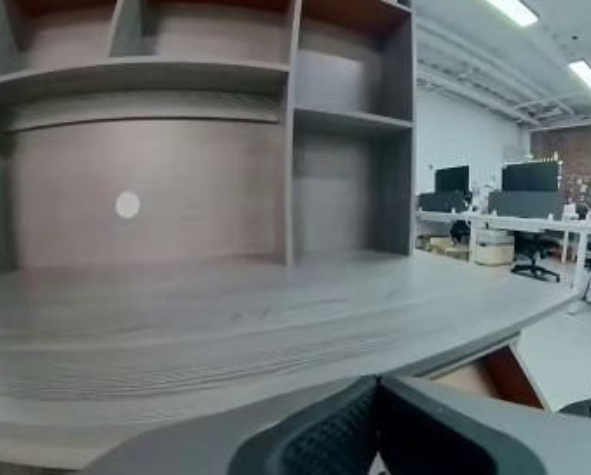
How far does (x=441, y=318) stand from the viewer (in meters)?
0.209

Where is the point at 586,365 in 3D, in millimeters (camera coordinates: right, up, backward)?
(1584, -751, -803)

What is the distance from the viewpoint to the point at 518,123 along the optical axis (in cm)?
371.5

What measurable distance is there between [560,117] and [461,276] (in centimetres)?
581.8

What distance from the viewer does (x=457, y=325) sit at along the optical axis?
18.9 centimetres

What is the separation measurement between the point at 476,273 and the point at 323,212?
0.358 meters

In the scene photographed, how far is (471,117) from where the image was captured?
356.7 cm

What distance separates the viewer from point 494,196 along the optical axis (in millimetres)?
2218

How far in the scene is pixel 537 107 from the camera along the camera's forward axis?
10.460 feet

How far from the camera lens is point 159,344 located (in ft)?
0.671

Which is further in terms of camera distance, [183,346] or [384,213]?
[384,213]

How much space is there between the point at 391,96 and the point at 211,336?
0.609 metres

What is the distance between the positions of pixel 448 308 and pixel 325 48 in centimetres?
62.7

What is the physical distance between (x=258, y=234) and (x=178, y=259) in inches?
6.79

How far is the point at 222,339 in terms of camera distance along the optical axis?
0.211 metres

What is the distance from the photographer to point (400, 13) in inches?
18.30

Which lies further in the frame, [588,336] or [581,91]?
[581,91]

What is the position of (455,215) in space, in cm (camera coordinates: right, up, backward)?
(186.9, 28.0, -272.1)

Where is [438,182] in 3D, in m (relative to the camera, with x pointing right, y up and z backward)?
(1.901, 0.783, -3.188)

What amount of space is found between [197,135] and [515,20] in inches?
104.48

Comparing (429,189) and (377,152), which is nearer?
(377,152)

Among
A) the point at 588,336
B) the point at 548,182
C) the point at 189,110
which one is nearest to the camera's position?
the point at 189,110

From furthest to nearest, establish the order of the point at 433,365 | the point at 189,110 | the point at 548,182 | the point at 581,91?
the point at 581,91, the point at 548,182, the point at 189,110, the point at 433,365
